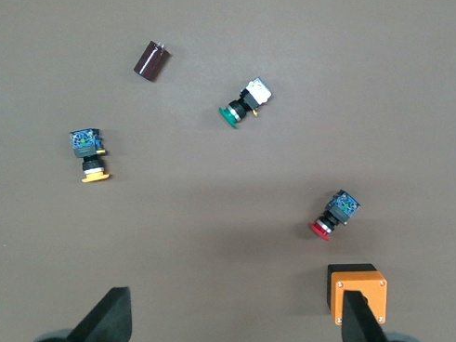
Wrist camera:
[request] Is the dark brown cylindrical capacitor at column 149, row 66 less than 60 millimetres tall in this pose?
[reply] Yes
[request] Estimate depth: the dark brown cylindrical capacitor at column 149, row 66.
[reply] ~523 millimetres
